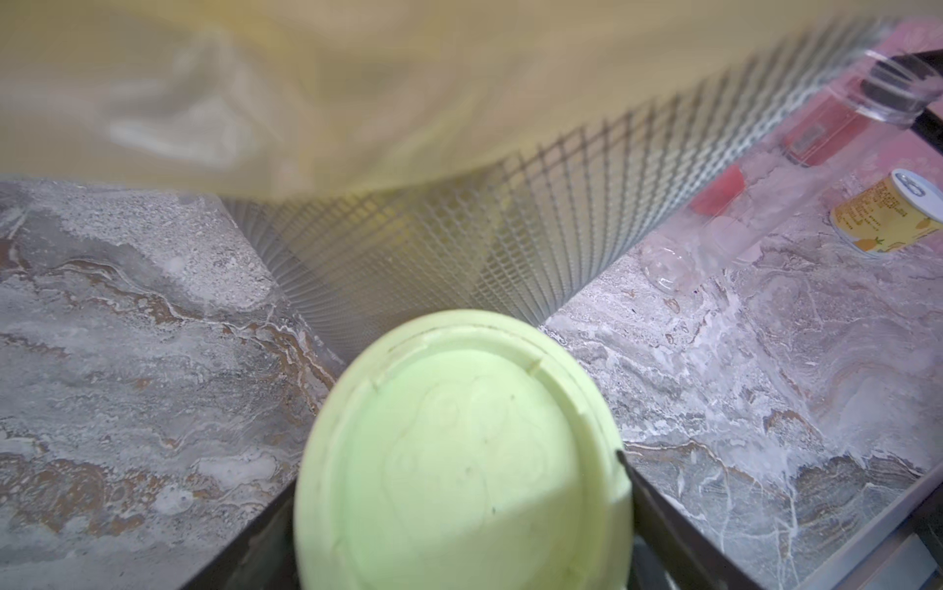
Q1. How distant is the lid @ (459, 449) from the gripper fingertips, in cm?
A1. 2.6 centimeters

